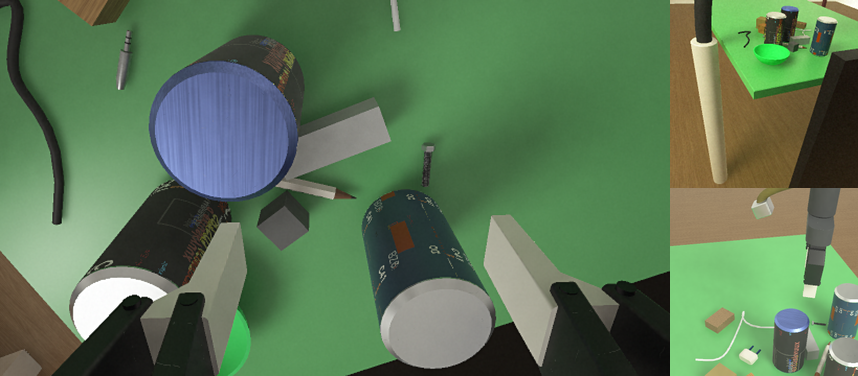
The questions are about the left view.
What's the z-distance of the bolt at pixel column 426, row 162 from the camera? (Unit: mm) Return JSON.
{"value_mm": 323}
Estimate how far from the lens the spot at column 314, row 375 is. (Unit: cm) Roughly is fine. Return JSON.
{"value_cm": 42}
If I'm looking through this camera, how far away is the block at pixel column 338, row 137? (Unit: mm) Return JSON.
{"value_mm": 291}
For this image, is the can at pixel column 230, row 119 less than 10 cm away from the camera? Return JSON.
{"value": false}
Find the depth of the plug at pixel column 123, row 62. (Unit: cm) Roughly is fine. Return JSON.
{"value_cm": 28}
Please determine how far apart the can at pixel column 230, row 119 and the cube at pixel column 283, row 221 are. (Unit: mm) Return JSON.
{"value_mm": 141}
